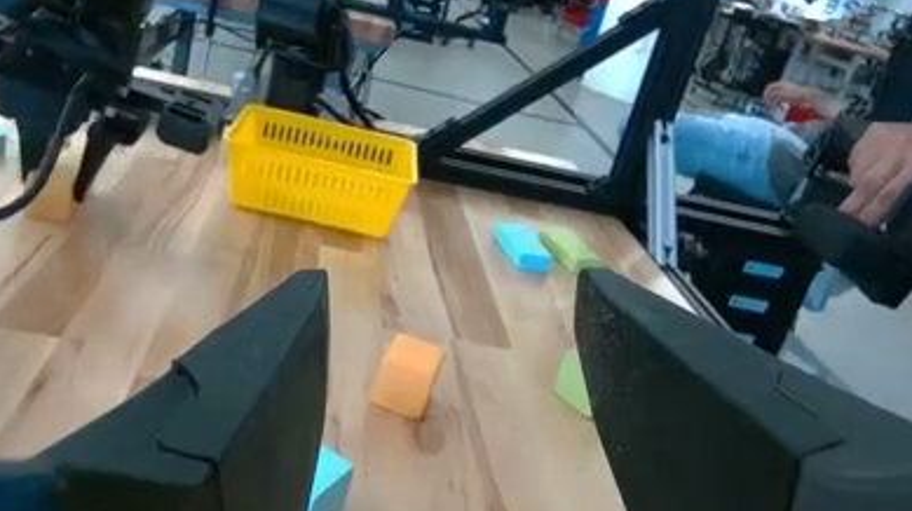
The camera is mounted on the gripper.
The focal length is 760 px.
If a vertical crop line were drawn between the light green block at (563, 387) and the orange block at (413, 357), which side, right or left, should you keep to retain the light green block at (563, 387)?
1) right 2) left
-> 1
Rotate the picture 270 degrees clockwise. Does the orange block at (413, 357) end up below or above the light green block at (563, 387)?
1) below 2) above
-> 1
